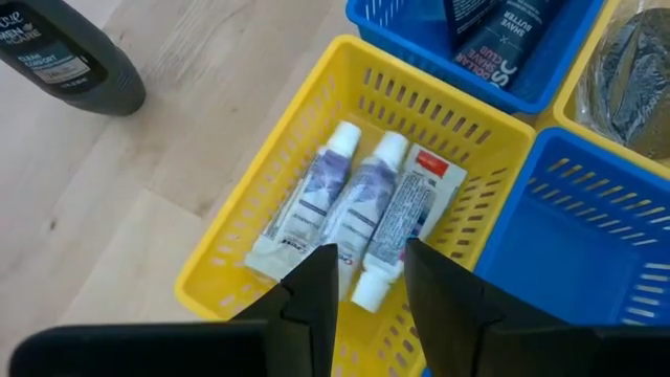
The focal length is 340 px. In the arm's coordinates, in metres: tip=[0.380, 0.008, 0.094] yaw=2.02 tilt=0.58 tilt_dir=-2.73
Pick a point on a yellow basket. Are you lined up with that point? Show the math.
Yellow basket: at (246, 266)
Going straight down, the gripper lands at: (353, 260)
Error right in the image: about -0.061 m
Error up in the image: about -0.003 m
Image right, in the arm's axes = (cos(yaw), sin(yaw)) = (cos(2.02), sin(2.02)) = (-0.434, 0.901)
Image up, in the arm's axes = (-sin(yaw), cos(yaw)) = (-0.901, -0.434)
Move = error right * image right + error up * image up = -0.061 * (-0.434, 0.901) + (-0.003) * (-0.901, -0.434) = (0.029, -0.054) m
New position = tip + move = (0.380, 0.008) + (0.029, -0.054) = (0.409, -0.046) m
Length of the move = sqrt(0.029^2 + (-0.054)^2) = 0.061 m
Lined up (within 0.02 m)? 0.061 >= 0.02, so no
